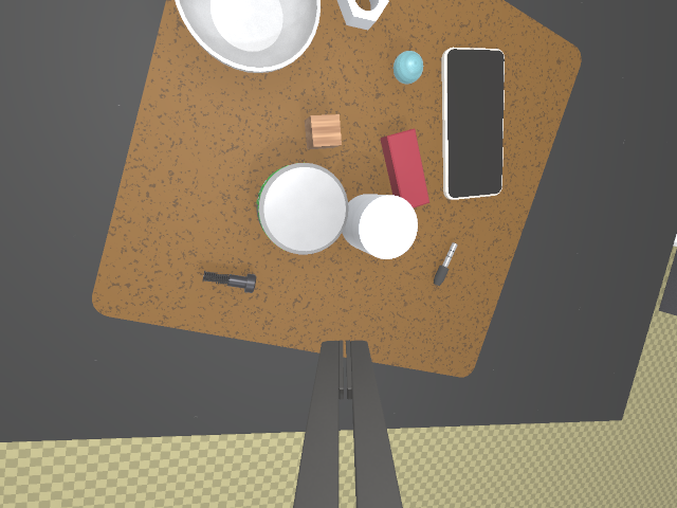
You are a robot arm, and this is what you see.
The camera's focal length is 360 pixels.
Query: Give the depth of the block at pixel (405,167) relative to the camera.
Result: 0.373 metres.
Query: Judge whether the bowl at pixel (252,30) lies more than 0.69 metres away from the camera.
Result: No.
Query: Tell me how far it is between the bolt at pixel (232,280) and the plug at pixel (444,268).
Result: 0.236 metres.
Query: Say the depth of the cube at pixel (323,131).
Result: 0.334 metres.
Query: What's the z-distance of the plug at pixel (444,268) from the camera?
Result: 0.419 metres.
